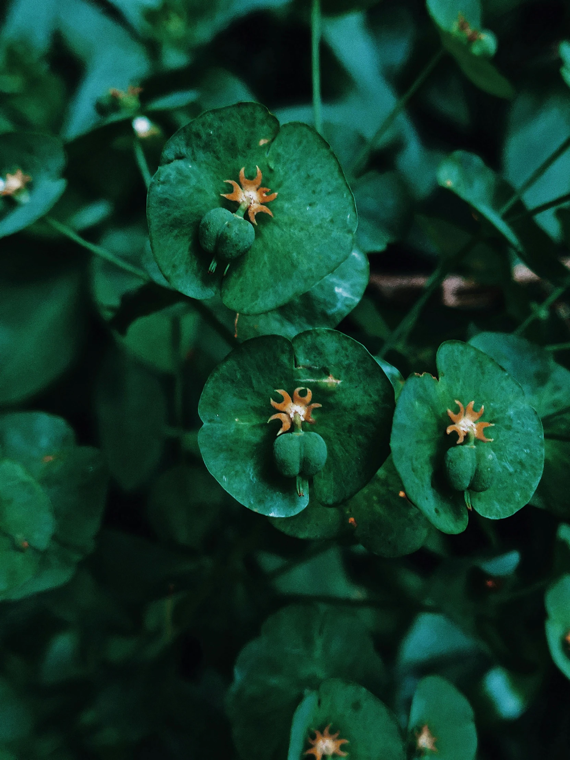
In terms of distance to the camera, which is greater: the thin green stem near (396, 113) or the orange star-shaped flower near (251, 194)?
The thin green stem is further.
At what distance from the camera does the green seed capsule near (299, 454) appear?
The green seed capsule near (299, 454) sits about 7.2 centimeters away.
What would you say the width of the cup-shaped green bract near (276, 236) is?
Close to 1.8 centimeters.
